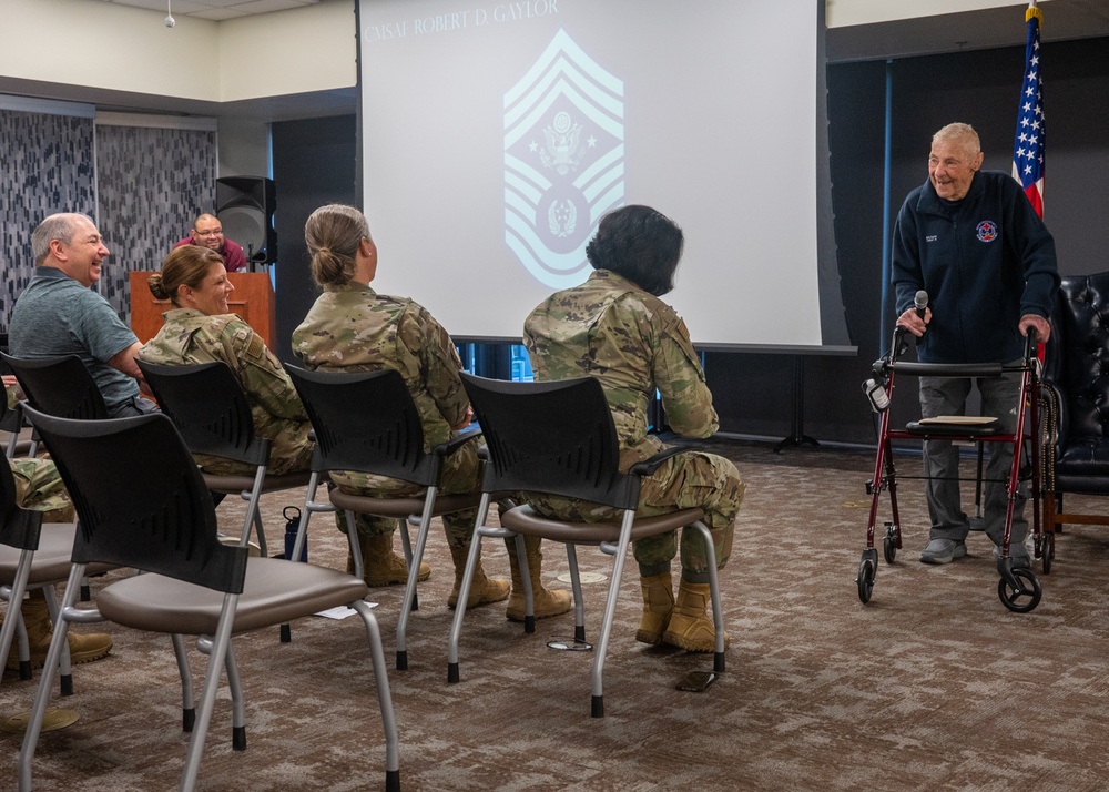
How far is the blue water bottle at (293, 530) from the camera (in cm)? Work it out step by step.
Edge pixels: (288, 506), (289, 559)
True size ≈ 18.4 cm
Size in pixels = √((289 − 288)² + (559 − 506)²) = 53 px
Focal length ≈ 1190 px
Depth = focal length × true size / size in pixels = 1190 × 18.4 / 53 = 413.1 cm
